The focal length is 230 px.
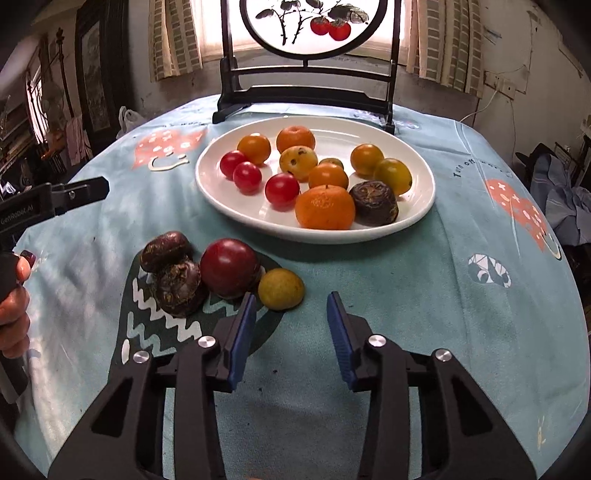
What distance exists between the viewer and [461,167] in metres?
0.26

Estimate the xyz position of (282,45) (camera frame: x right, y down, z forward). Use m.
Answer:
(-0.021, -0.394, 0.332)

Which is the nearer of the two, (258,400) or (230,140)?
(258,400)

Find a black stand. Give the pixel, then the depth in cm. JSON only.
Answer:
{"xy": [306, 92], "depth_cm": 39.0}

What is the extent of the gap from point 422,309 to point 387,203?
8.7cm

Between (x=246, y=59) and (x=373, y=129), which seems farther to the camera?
(x=246, y=59)

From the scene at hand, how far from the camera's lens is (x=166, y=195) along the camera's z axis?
23.4 centimetres

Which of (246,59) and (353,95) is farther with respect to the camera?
(246,59)

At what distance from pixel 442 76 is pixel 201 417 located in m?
0.99

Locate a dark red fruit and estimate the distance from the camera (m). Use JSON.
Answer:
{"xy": [229, 271], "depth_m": 0.130}

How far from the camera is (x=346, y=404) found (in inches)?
3.95

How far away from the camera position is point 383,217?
0.17 m

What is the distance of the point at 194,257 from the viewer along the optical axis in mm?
172

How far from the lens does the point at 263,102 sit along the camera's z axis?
420 millimetres

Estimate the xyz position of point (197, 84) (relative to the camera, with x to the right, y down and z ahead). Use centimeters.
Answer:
(-53.2, -88.1, 97.1)

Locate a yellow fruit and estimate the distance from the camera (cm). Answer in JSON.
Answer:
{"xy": [280, 289], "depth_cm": 13.2}

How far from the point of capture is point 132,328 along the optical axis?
130 mm

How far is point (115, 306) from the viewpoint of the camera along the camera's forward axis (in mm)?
141

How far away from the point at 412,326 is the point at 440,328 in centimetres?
2.3

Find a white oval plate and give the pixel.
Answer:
(206, 184)

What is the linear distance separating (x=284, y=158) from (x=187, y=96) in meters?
1.27
